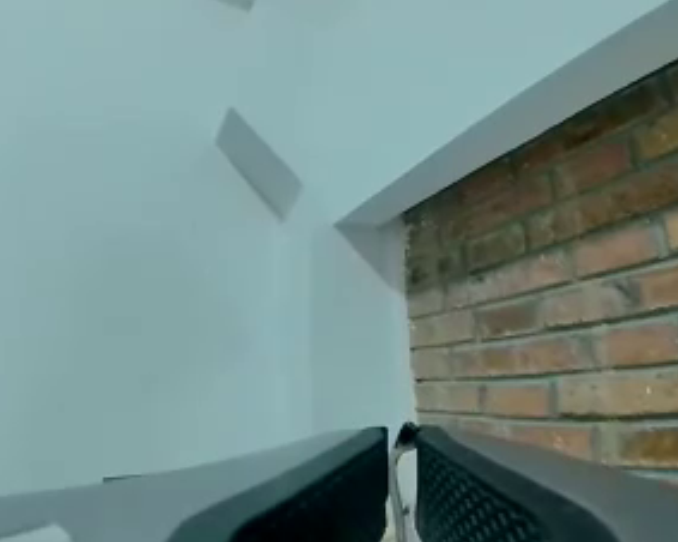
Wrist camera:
Estimate depth: the spot at pixel (x=166, y=430).
(A) 412 mm
(B) 844 mm
(C) 590 mm
(D) 1208 mm
(C) 590 mm
Of the spot at pixel (x=257, y=284) and the spot at pixel (x=159, y=456), which sits deeper in the scene?
(A) the spot at pixel (x=159, y=456)
(B) the spot at pixel (x=257, y=284)
(B) the spot at pixel (x=257, y=284)
how far away is the spot at pixel (x=657, y=188) from the spot at pixel (x=257, y=284)
(A) 361 mm
(B) 674 mm
(C) 193 mm
(D) 103 mm
(B) 674 mm
Work out whether the spot at pixel (x=324, y=51) or the spot at pixel (x=276, y=372) is the more distant one.
(A) the spot at pixel (x=324, y=51)
(B) the spot at pixel (x=276, y=372)
(A) the spot at pixel (x=324, y=51)
Would you say the spot at pixel (x=657, y=188) lies more than 200 mm from where the camera is?
(A) Yes
(B) No
(A) Yes
How far off is the spot at pixel (x=207, y=449) from whoever took this picture?
(A) 604 mm
(B) 281 mm
(A) 604 mm
